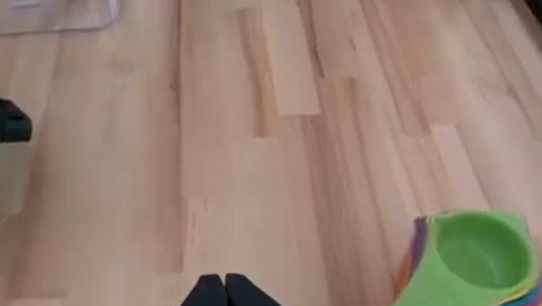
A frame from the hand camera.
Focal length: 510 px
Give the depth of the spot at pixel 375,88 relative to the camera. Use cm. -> 54.3 cm
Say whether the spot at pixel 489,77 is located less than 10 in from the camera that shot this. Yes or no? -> No
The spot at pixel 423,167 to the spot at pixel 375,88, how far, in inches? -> 4.0 in
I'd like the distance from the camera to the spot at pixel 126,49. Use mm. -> 558 mm
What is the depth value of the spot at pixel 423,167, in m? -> 0.481 m
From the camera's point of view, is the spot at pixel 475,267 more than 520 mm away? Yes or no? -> No
